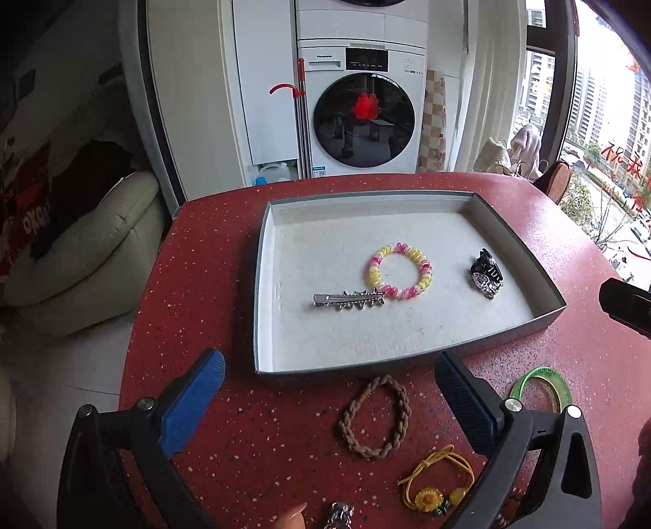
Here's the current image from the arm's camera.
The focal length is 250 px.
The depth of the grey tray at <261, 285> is 0.208 m.
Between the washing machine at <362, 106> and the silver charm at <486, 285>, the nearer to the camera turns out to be the silver charm.
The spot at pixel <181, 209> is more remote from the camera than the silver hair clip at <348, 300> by 0.150 m.
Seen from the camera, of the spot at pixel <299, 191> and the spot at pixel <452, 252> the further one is the spot at pixel <299, 191>.
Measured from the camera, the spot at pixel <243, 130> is 0.932 m away.
